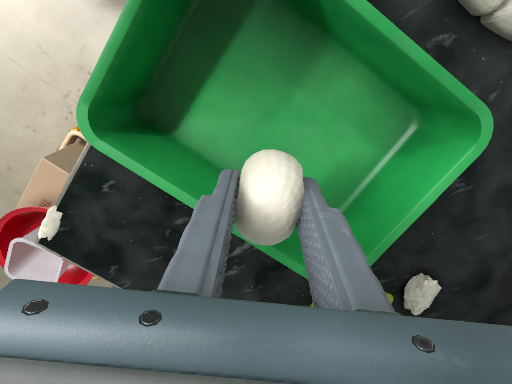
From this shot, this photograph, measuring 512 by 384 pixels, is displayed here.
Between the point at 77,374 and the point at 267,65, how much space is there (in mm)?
268

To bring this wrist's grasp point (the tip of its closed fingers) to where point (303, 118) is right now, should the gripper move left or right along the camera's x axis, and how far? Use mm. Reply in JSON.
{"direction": "right", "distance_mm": 36}

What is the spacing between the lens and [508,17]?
24.7cm

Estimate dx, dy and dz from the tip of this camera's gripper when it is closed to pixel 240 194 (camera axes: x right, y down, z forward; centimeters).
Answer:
(-1.6, 0.2, -2.7)

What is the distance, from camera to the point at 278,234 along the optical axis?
0.593 feet

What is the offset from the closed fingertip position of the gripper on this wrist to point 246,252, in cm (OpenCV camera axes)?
(-1.7, 6.6, 14.6)

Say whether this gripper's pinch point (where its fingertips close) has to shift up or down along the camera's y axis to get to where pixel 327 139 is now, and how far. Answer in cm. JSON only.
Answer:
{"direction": "up", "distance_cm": 4.8}

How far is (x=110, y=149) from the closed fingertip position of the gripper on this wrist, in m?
0.118

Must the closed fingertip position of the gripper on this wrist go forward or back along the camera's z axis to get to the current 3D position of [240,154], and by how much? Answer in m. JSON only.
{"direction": "forward", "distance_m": 0.101}

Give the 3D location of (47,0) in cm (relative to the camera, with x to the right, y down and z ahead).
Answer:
(-67.3, -61.8, 106.2)

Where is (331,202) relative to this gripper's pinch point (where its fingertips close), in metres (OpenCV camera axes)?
(0.068, 0.011, 0.118)

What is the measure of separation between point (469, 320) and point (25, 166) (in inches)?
57.86

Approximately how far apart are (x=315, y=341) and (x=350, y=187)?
0.267 metres

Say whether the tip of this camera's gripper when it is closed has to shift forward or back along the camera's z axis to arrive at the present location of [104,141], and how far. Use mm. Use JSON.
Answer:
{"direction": "forward", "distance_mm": 26}

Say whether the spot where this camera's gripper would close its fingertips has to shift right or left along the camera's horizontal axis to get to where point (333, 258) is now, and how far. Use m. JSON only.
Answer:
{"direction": "right", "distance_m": 0.021}

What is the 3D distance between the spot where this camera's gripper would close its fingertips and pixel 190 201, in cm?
7.0

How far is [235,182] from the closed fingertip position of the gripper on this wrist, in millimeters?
32

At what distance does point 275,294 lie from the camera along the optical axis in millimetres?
375

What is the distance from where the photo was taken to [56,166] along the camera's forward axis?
79.1 cm

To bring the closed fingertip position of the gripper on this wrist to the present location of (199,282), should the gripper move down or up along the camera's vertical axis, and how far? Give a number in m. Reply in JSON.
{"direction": "down", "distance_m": 0.028}
